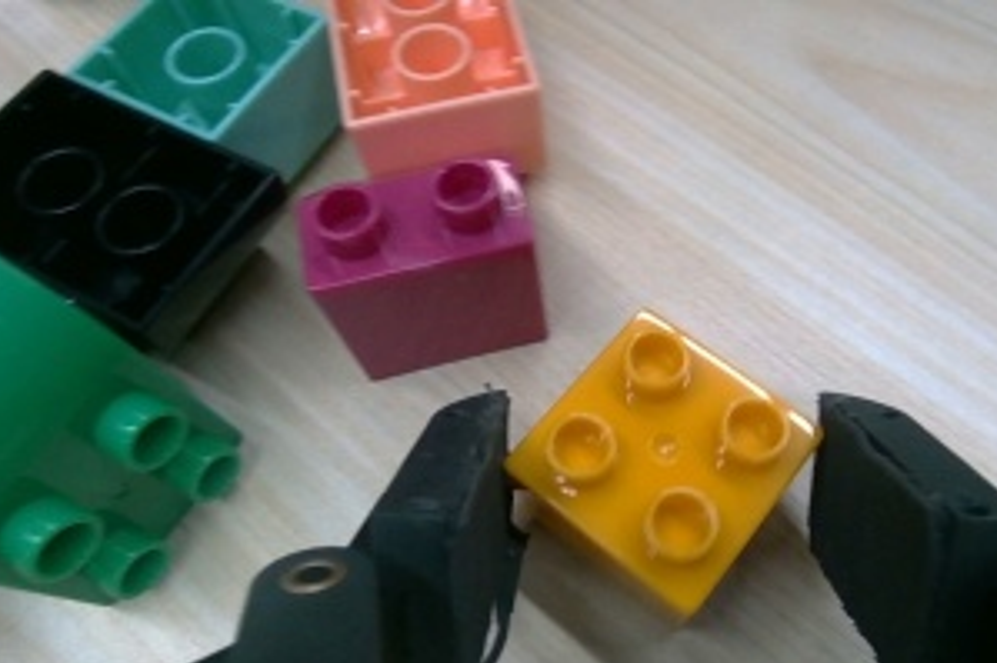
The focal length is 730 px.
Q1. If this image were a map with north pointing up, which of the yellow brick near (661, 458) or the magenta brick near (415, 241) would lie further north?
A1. The magenta brick

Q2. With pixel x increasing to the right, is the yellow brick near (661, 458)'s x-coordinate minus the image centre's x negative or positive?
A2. Positive

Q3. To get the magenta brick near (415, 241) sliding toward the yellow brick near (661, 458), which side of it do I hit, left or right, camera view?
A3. Left

